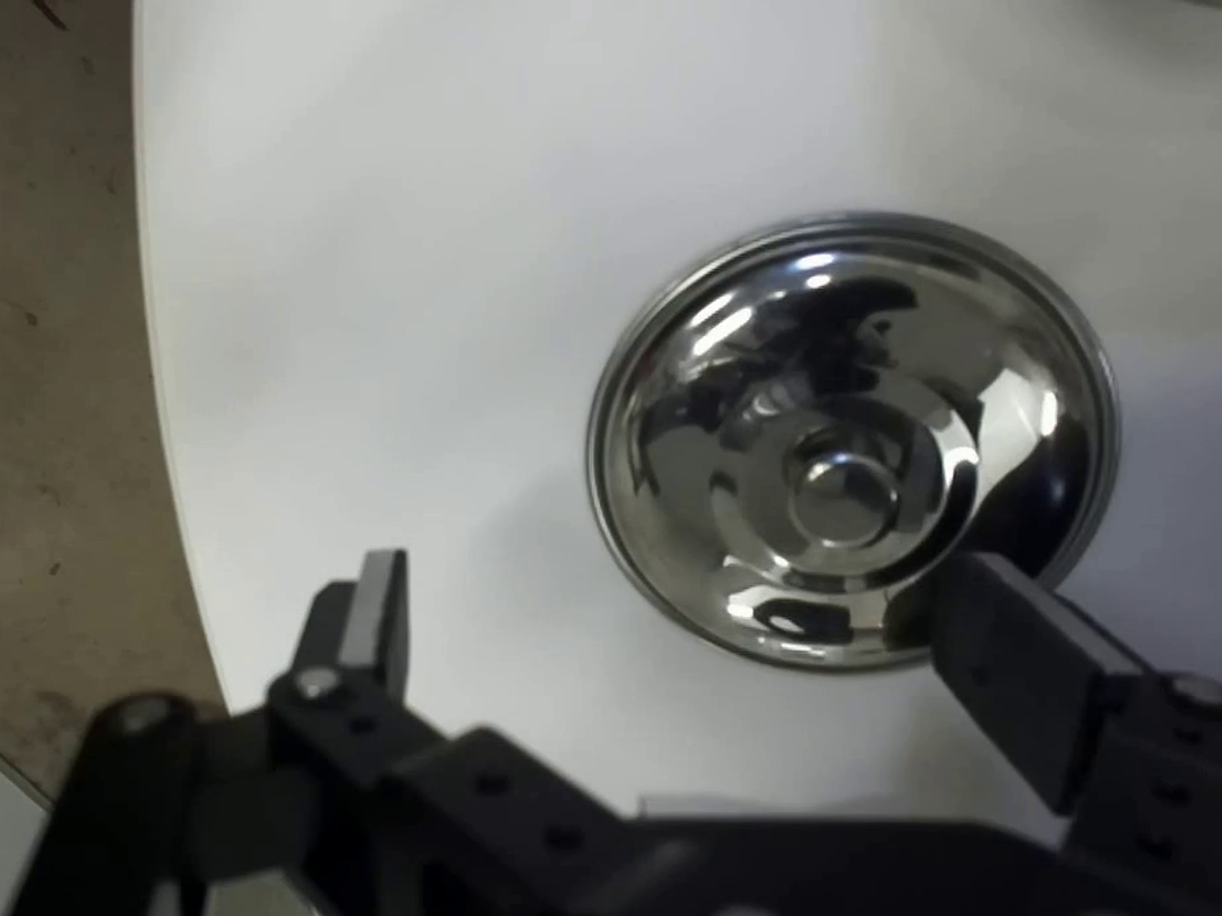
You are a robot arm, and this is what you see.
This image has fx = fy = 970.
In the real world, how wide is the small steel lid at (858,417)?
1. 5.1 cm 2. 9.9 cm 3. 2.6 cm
2.

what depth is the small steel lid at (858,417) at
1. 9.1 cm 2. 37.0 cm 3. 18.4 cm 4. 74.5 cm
3.

